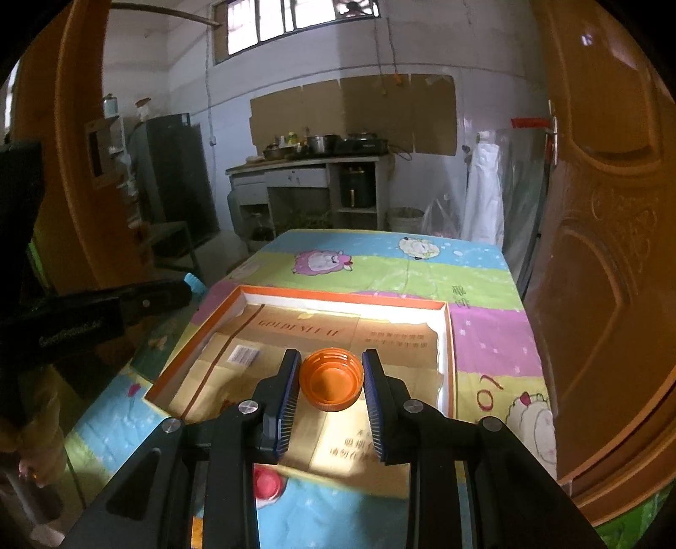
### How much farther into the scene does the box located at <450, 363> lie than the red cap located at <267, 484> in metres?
0.07

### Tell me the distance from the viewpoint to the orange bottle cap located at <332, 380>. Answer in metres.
0.12

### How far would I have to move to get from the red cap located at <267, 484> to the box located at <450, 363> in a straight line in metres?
0.20

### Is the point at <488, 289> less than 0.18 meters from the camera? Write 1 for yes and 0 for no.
0

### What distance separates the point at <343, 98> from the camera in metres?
1.68

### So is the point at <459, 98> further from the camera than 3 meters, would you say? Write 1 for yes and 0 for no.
0

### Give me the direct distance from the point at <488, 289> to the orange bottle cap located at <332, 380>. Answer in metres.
0.36

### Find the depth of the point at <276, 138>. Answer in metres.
2.06

